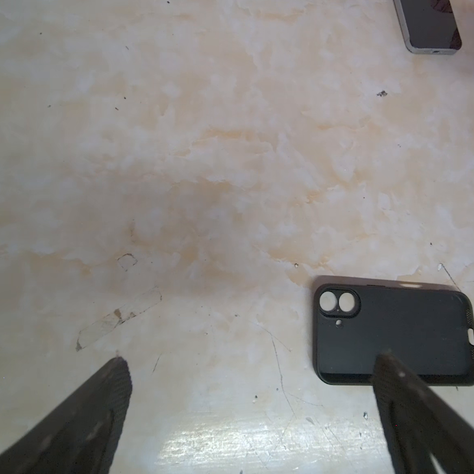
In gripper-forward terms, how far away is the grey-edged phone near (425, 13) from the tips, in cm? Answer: 33.3cm more.
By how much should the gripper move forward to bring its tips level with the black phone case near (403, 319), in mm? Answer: 117mm forward.
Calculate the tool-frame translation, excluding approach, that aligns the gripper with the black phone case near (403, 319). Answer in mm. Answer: The gripper should go 140mm right and 96mm down.
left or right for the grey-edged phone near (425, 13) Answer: Right.
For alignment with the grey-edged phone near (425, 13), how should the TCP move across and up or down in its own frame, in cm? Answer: Move the gripper 21.6cm right and 14.9cm up.
